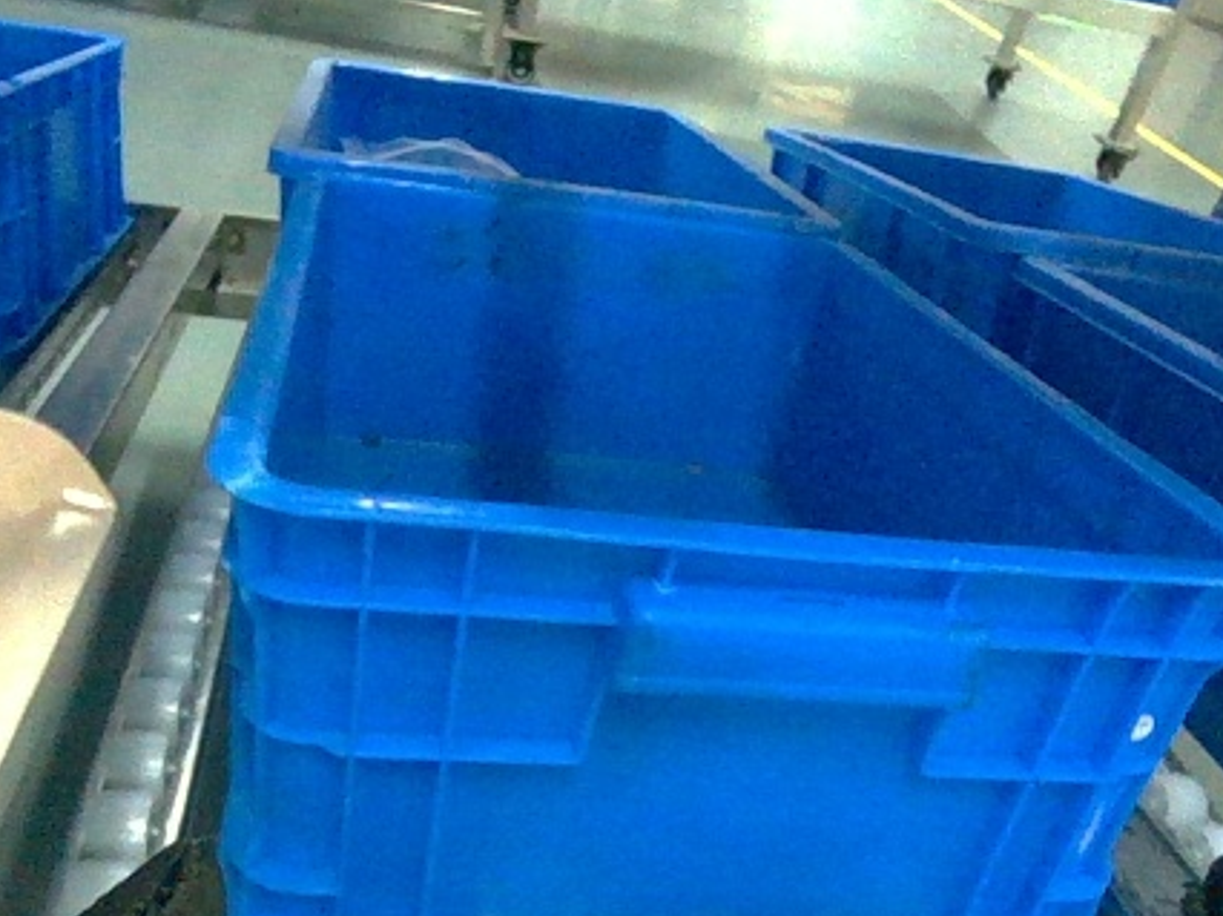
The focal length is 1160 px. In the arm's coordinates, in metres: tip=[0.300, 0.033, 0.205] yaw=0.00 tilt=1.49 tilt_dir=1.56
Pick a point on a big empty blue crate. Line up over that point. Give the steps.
Big empty blue crate: pixel (713, 653)
Going straight down, the gripper lands: below the picture
Offset right in the picture ~ 0.050 m
Offset up in the picture ~ 0.181 m
Picture right, in the arm's axes = (cos(yaw), sin(yaw)) = (cos(0.00), sin(0.00)) = (1.000, 0.000)
Picture up, in the arm's axes = (-sin(yaw), cos(yaw)) = (0.000, 1.000)
Move = offset right * picture right + offset up * picture up = 0.050 * (1.000, 0.000) + 0.181 * (0.000, 1.000) = (0.050, 0.181) m
New position = tip + move = (0.300, 0.033) + (0.050, 0.181) = (0.350, 0.214) m
Length of the move = sqrt(0.050**2 + 0.181**2) = 0.188 m
Lined up before the move (within 0.02 m)? 0.188 >= 0.02, so no
